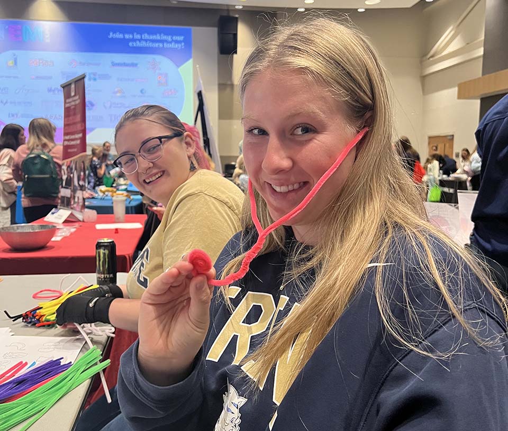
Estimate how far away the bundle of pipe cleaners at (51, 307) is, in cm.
122.6
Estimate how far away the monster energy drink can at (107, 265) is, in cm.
154.7
